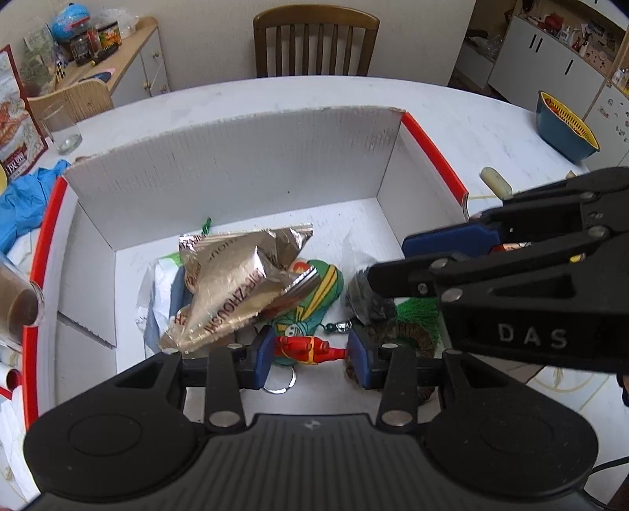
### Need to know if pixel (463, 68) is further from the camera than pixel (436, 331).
yep

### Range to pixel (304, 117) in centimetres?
19.7

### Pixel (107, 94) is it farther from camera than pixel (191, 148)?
yep

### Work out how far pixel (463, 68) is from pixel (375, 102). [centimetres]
282.7

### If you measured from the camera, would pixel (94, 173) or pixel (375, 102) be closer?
pixel (94, 173)

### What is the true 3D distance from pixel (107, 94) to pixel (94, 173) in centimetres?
36.1

